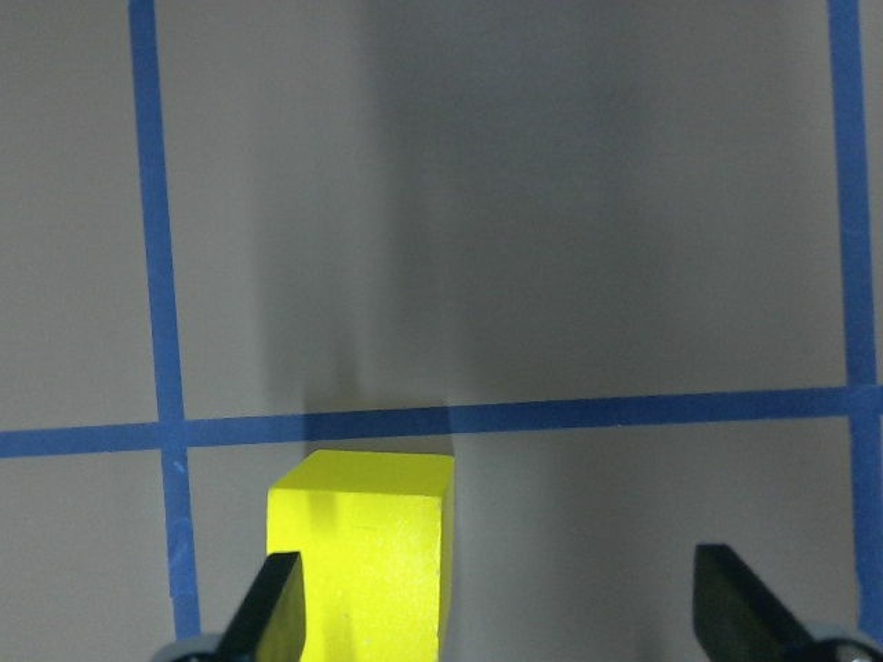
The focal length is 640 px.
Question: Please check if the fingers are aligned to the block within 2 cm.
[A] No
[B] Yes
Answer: [A] No

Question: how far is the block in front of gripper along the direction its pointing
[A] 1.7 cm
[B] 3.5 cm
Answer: [A] 1.7 cm

